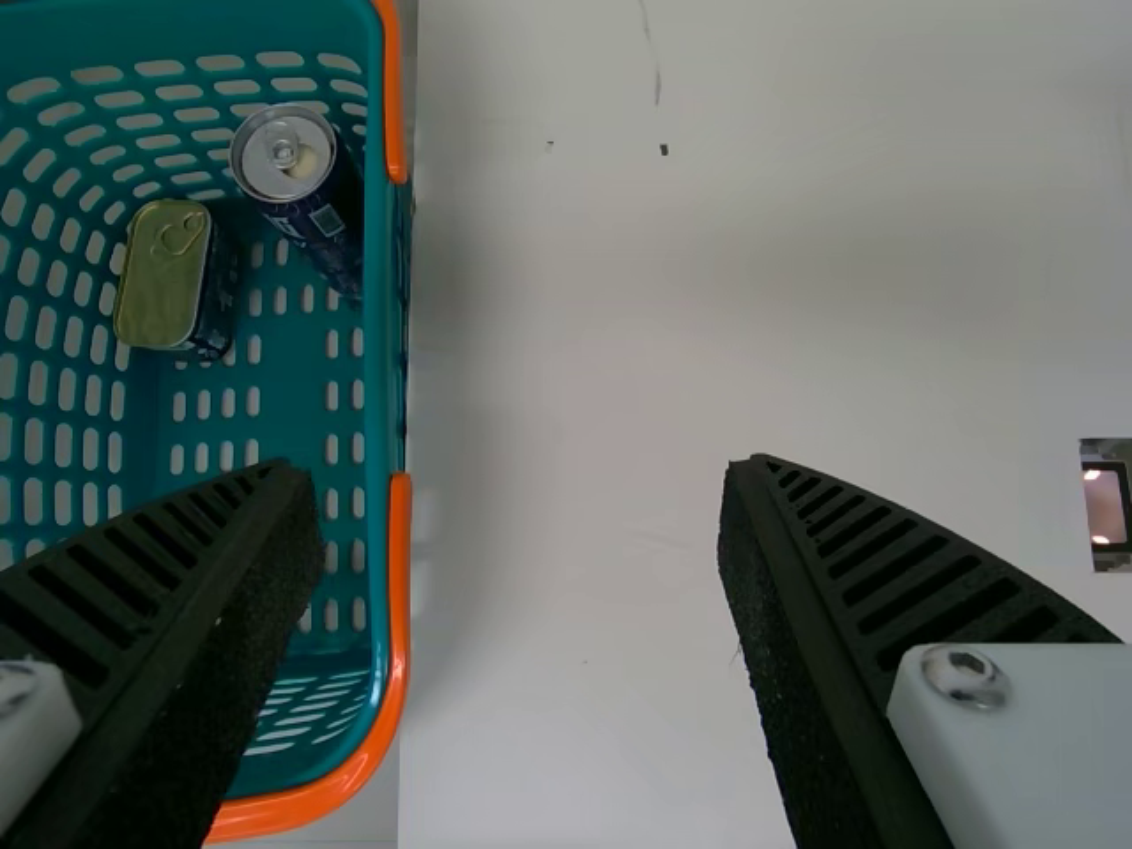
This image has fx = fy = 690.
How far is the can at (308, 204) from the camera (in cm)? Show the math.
Actual size ~ 5.2 cm
Edge pixels: (280, 231), (351, 163)
Apparent size = sqrt((351 - 280)**2 + (231 - 163)**2) = 98 px
Distance = focal length * actual size / apparent size = 690 * 5.2 / 98 = 36.6 cm
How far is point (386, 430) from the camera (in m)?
0.27
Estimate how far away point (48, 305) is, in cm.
40.3
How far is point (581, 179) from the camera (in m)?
0.35
